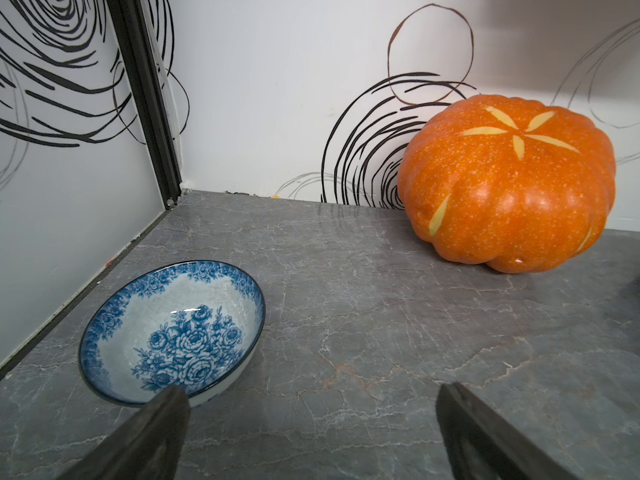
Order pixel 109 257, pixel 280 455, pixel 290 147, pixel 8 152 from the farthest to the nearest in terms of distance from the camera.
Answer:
pixel 290 147 > pixel 109 257 > pixel 8 152 > pixel 280 455

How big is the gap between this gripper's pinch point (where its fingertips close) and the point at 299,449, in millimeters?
119

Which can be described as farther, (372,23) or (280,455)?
(372,23)

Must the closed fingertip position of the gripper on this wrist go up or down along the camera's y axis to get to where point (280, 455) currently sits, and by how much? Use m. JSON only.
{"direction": "down", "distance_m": 0.083}

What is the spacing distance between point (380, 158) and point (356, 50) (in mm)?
155

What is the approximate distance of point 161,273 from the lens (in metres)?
0.223

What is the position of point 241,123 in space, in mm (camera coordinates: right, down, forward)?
(-134, -185, 451)

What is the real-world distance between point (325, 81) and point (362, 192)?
7.19 inches

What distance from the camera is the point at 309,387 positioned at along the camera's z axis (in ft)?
0.701

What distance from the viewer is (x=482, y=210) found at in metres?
0.277

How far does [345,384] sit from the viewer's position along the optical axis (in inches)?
8.61

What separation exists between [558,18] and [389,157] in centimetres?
26.3

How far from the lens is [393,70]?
0.407 metres

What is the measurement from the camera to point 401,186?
36.0 cm

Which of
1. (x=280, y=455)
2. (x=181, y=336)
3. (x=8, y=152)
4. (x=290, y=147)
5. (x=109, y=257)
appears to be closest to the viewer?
(x=280, y=455)

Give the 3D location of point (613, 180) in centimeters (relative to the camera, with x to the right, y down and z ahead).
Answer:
(30.1, -5.8, 28.5)

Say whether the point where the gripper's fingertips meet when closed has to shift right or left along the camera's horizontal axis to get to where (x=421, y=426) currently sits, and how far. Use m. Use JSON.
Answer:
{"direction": "right", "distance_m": 0.078}

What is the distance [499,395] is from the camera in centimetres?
22.2

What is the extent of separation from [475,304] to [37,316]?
0.474 meters

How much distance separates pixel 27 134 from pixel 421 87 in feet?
1.609

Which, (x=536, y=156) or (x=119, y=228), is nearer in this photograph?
(x=536, y=156)

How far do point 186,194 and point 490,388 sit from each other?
48.7 cm

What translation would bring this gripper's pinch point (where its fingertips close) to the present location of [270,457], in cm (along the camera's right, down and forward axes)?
(-3.0, 8.3, 8.1)

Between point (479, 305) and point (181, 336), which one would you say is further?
point (479, 305)

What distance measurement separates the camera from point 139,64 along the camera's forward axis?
14.98 inches

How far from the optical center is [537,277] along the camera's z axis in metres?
0.346

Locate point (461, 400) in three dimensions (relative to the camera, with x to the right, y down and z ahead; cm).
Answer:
(4.3, 4.5, 8.2)
